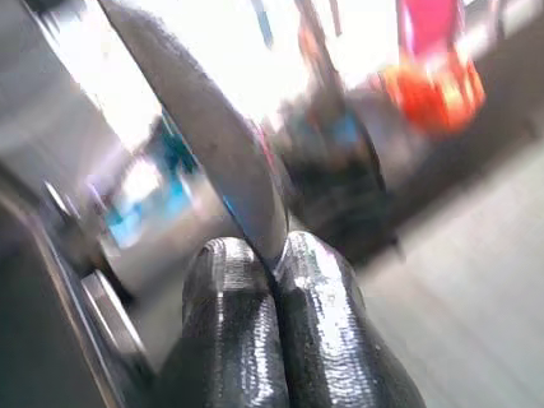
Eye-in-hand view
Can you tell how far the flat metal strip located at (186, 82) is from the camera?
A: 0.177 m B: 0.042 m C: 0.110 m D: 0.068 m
D: 0.068 m

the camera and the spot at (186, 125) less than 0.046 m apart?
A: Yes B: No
B: No

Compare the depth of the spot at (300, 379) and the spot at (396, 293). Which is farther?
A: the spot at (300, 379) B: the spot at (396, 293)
B: the spot at (396, 293)

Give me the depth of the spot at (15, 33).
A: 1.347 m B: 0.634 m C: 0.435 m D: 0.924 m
C: 0.435 m

